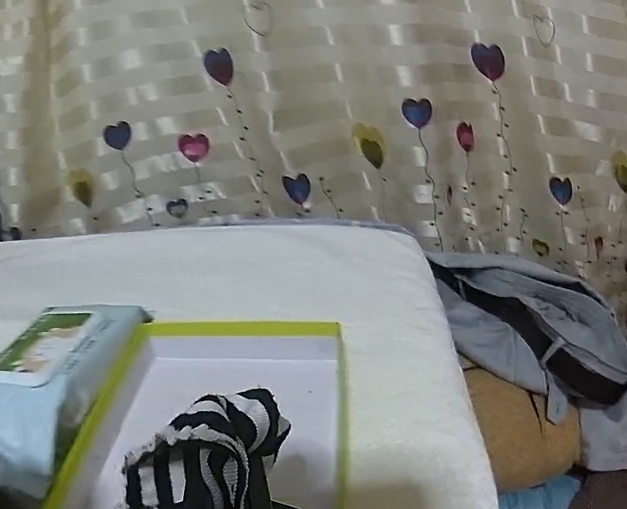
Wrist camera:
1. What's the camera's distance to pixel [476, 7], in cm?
63.6 cm
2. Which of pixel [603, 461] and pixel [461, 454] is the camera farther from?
pixel [603, 461]
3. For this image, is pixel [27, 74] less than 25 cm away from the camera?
no
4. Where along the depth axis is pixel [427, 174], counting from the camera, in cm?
72.2 cm
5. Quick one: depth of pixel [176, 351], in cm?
34.2 cm
